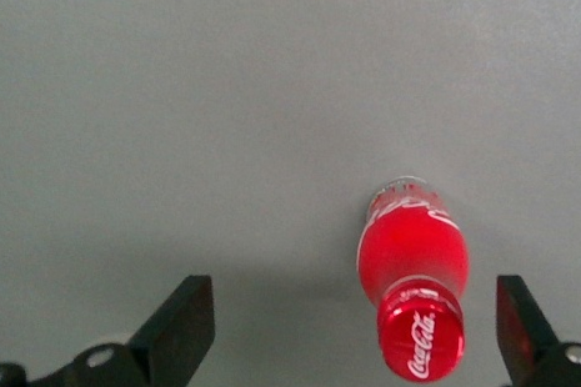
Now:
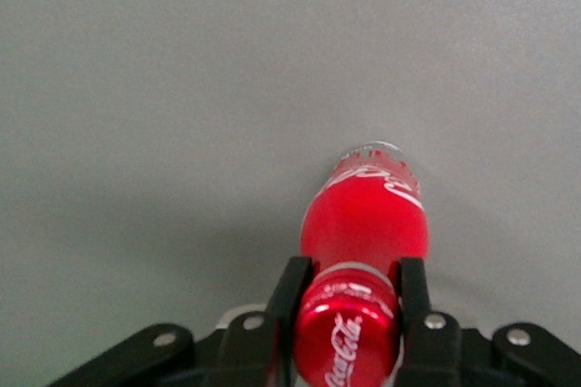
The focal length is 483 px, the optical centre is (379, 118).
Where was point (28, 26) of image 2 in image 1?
[74, 94]
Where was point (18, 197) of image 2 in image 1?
[67, 248]
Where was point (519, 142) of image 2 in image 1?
[515, 169]
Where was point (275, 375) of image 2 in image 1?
on the gripper
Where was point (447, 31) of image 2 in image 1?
[444, 74]
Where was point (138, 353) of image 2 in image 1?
on the gripper
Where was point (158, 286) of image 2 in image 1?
hidden
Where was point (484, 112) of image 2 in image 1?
[482, 144]
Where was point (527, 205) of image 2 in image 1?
[528, 225]
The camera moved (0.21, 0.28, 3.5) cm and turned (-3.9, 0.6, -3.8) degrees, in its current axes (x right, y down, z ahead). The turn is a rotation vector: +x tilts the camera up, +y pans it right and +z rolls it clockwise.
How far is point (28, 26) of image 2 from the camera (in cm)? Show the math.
In image 1: (74, 94)
Lens distortion: small
Without the rotation = (74, 94) rotated by (3.9, -0.6, 3.8) degrees = (68, 40)
Parallax in x = 68 - 28 = 40 px
Pixels from centre = 68 - 379 = -311 px
Depth = (focal length × move right - pixels from centre × move ahead) / parallax = (483 × 0.21 - (-311) × 3.5) / 40 = (101.43 - (-1088.5)) / 40 = 1189.93 / 40 = 29.7 cm
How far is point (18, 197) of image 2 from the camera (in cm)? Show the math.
In image 1: (67, 248)
Lens distortion: too large to triangulate
Estimated depth ≈ 29.9 cm
